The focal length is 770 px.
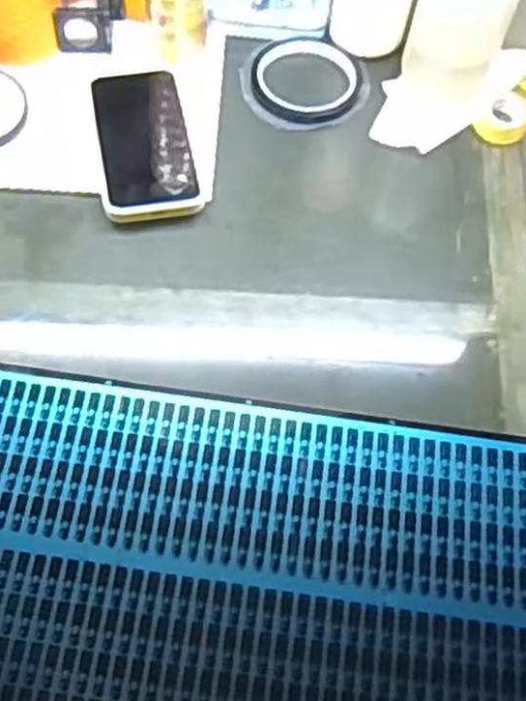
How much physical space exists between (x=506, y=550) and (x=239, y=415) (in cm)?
19.9

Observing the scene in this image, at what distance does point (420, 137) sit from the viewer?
69.8 centimetres

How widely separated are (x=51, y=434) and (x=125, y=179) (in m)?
0.218

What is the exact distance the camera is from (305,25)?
2.453 ft

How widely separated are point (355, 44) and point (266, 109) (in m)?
0.107

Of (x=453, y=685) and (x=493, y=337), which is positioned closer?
(x=453, y=685)

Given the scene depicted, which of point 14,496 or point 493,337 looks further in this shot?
point 493,337

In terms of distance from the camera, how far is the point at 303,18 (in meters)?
0.748

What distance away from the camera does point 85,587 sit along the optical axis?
46.4 centimetres

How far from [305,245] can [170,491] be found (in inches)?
9.20

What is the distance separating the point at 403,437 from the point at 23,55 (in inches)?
18.01

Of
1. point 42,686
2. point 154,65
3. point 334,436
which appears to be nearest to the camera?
point 42,686

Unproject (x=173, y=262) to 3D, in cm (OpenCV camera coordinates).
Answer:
(-7.0, -6.4, 61.4)

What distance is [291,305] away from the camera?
603mm

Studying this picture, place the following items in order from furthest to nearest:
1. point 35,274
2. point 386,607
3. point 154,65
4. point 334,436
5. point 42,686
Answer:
point 154,65
point 35,274
point 334,436
point 386,607
point 42,686

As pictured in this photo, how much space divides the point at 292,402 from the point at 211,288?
0.115 metres

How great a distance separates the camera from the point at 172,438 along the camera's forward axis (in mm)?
527

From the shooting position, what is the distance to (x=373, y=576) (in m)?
0.486

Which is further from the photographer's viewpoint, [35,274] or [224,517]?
[35,274]

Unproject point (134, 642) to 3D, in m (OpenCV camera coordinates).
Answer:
(-0.078, 0.179, 0.447)

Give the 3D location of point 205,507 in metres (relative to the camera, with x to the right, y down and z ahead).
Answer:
(-0.038, 0.103, 0.501)

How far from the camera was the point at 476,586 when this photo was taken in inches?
19.29

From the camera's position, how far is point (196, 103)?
694 mm
